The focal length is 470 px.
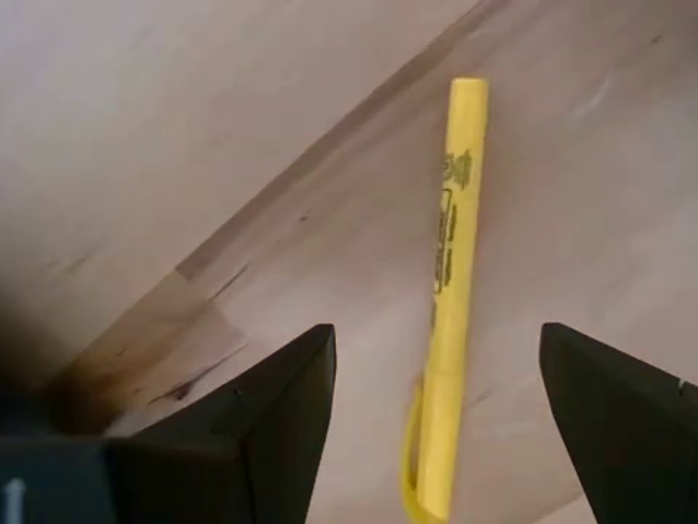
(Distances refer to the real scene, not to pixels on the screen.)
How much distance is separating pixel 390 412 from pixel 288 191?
0.245 ft

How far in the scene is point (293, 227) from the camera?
0.434 ft

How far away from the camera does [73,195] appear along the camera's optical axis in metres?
0.14

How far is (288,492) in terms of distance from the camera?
0.08 meters

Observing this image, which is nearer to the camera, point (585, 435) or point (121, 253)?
point (585, 435)

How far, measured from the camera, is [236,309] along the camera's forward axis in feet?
0.47

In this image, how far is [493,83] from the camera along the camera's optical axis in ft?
0.37

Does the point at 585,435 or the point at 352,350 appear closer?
the point at 585,435

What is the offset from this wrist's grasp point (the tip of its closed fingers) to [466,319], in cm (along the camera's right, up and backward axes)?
(1.1, 0.4, -2.3)

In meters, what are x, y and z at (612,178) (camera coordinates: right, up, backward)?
(0.069, 0.022, -0.116)

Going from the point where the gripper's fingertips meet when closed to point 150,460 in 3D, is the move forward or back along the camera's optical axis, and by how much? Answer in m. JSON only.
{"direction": "back", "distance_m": 0.066}

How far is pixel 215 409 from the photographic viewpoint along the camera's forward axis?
0.07m

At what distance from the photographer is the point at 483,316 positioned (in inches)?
5.23

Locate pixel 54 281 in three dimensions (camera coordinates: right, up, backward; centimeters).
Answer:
(-8.6, -0.6, -14.8)

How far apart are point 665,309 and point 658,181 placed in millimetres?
37

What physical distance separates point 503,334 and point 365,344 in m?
0.04

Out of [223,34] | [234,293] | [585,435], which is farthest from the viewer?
[234,293]

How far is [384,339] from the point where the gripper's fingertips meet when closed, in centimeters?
3.4

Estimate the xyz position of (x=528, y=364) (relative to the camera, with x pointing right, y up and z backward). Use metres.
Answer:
(0.054, -0.031, -0.136)

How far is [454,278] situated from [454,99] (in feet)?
0.15

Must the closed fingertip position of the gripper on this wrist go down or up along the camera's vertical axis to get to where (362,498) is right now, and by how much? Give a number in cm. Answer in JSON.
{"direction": "down", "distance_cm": 6.1}

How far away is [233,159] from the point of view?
12.8cm

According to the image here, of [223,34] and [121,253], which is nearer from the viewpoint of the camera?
[223,34]

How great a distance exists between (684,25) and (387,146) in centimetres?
7.6

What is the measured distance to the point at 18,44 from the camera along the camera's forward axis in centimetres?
12.7

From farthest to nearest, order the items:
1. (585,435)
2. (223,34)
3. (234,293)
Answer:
(234,293)
(223,34)
(585,435)

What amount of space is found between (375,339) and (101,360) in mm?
86
